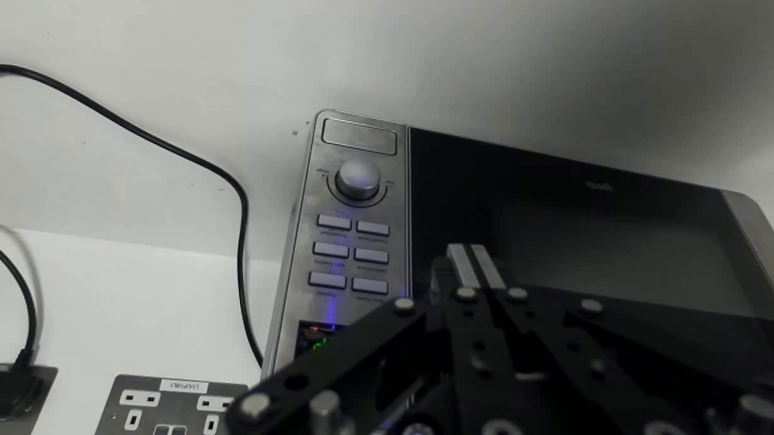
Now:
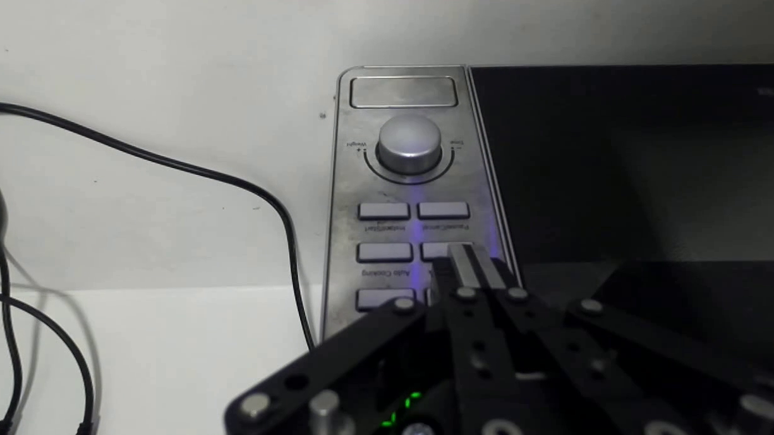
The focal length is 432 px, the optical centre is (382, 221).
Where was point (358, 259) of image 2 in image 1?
[313, 252]
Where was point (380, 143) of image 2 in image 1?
[338, 173]
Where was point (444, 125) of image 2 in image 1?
[384, 168]
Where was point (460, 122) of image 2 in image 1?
[395, 167]
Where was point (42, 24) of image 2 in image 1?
[88, 23]
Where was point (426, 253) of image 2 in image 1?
[357, 255]
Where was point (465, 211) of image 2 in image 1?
[387, 232]
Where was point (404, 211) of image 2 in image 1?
[347, 225]
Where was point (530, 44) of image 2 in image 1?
[453, 119]
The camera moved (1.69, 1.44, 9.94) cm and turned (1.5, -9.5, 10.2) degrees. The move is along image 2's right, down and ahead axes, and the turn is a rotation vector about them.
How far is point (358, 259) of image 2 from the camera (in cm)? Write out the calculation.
Same point in image 1: (313, 252)
Lens distortion: small
With the camera's turn undone = (313, 252) rotated by (-1.5, 9.5, -10.2) degrees = (392, 268)
Shift in x = 392 - 358 = 34 px
Pixels from centre = 392 - 382 = 10 px
Depth = (focal length × move right - pixels from centre × move ahead) / shift = (432 × 1.69 - 10 × 9.94) / 34 = (730.08 - 99.4) / 34 = 630.68 / 34 = 18.5 cm
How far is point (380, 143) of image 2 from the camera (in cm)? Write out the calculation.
Same point in image 1: (338, 173)
Lens distortion: small
With the camera's turn undone = (338, 173) rotated by (-1.5, 9.5, -10.2) degrees = (403, 187)
Shift in y = 187 - 143 = 44 px
Pixels from centre = 187 - 221 = -34 px
Depth = (focal length × move down - pixels from centre × move ahead) / shift = (432 × 1.44 - (-34) × 9.94) / 44 = (622.08 - (-337.96)) / 44 = 960.04 / 44 = 21.8 cm
